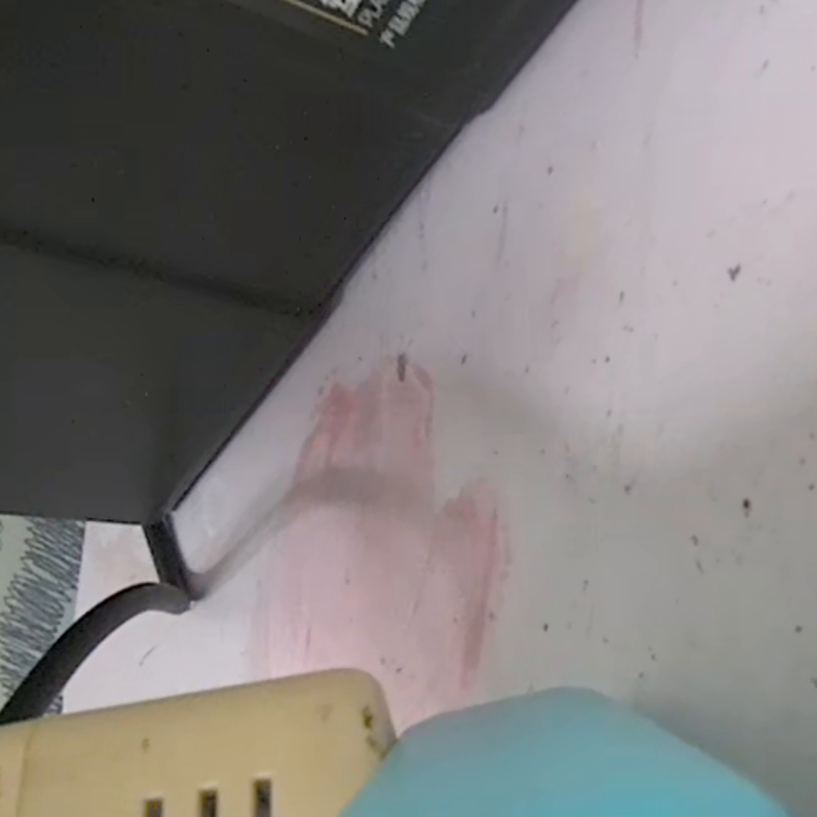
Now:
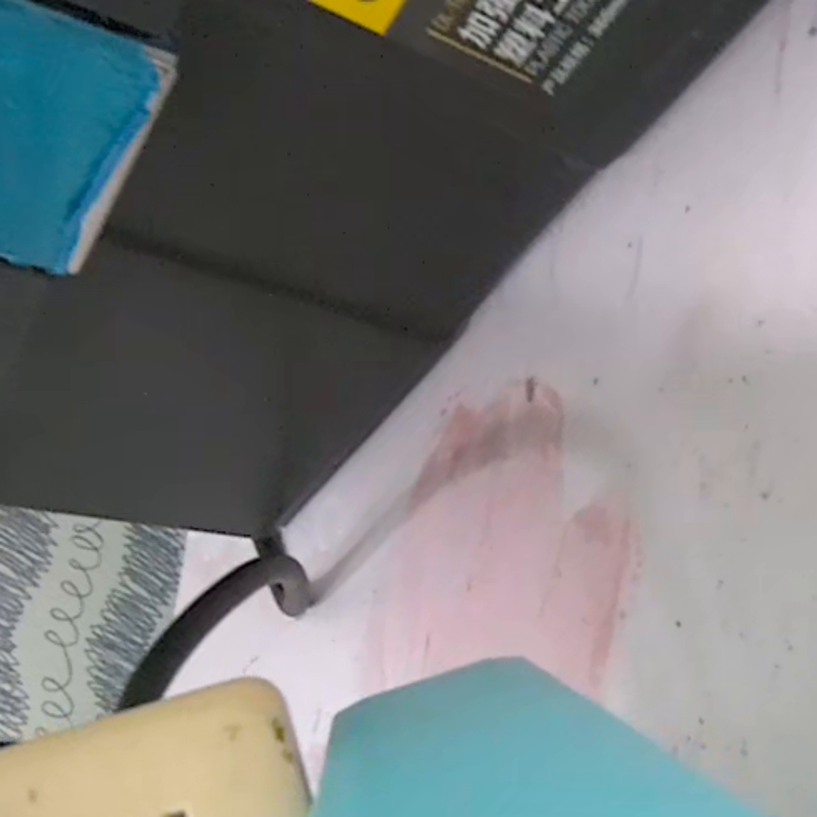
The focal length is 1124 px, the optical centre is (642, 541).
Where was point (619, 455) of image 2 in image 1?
[487, 441]
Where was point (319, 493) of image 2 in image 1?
[204, 479]
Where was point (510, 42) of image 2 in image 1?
out of view
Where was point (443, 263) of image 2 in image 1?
[301, 232]
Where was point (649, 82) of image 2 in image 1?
[500, 30]
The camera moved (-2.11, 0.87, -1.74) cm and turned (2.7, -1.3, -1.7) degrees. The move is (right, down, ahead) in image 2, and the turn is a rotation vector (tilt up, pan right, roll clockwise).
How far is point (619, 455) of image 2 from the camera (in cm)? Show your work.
In image 1: (487, 441)
Lens distortion: small
Without the rotation = (487, 441) rotated by (-2.7, 1.3, 1.7) degrees = (516, 490)
Shift in x = 516 - 619 = -103 px
Pixels from centre = 516 - 642 = -126 px
Depth = (focal length · move right - pixels from centre · move ahead) / shift = (1124 · (-2.11) - (-126) · (-1.74)) / (-103) = (-2371.64 - 219.24) / (-103) = -2590.88 / (-103) = 25.2 cm
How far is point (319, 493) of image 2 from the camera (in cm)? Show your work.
In image 1: (204, 479)
Lens distortion: small
Without the rotation = (204, 479) rotated by (-2.7, 1.3, 1.7) degrees = (235, 520)
Shift in x = 235 - 319 = -84 px
Pixels from centre = 235 - 642 = -407 px
Depth = (focal length · move right - pixels from centre · move ahead) / shift = (1124 · (-2.11) - (-407) · (-1.74)) / (-84) = (-2371.64 - 708.18) / (-84) = -3079.82 / (-84) = 36.7 cm
